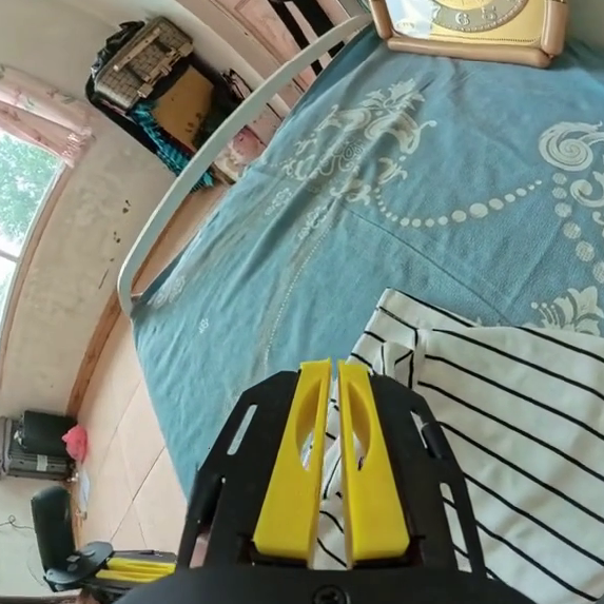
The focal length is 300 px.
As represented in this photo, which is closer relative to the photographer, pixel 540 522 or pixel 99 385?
pixel 540 522

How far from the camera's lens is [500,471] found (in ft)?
0.612

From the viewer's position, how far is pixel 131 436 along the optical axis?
2089mm

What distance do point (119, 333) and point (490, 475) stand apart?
11.877 ft

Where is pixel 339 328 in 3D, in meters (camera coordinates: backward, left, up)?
(-0.372, -0.048, -0.032)

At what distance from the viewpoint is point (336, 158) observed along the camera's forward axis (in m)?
0.520

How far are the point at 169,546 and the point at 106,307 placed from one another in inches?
106.13

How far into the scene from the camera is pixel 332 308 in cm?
39.3

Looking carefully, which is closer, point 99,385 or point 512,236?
point 512,236

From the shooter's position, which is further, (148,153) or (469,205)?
(148,153)

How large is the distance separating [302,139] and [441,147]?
33.3 cm

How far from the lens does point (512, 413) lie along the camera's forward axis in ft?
0.665

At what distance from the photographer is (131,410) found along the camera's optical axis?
88.06 inches

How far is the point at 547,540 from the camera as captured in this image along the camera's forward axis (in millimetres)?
131

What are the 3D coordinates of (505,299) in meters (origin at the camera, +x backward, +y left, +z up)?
(-0.262, -0.207, 0.012)

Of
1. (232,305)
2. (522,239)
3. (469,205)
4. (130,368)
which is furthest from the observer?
(130,368)

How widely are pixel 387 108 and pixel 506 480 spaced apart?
0.623 meters

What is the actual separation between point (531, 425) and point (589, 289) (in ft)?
0.506

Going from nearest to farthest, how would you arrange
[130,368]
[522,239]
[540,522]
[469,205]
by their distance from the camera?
[540,522]
[522,239]
[469,205]
[130,368]

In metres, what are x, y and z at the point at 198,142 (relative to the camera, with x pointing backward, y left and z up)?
(-2.108, 0.794, 1.244)

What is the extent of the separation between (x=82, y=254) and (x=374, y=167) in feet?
10.940

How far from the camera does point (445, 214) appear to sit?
1.143ft

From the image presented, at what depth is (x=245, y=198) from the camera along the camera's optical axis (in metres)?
0.662
